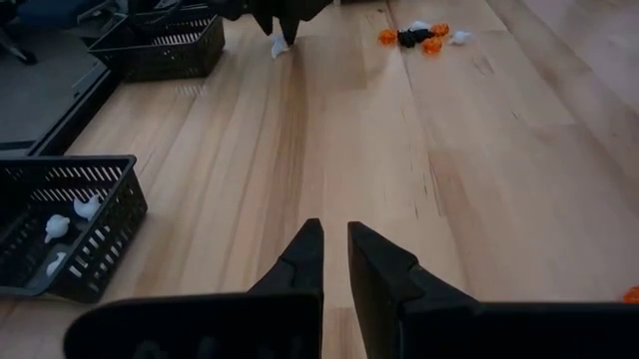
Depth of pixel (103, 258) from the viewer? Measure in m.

Close to 0.229 m.

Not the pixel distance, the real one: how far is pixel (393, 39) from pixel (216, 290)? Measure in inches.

Just about 14.6 in.

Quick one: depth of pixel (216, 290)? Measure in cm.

Pixel (216, 290) sits about 22.6 cm away.

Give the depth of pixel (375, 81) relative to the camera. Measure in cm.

About 36.8 cm.

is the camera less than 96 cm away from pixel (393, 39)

yes

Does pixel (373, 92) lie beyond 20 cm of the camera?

yes

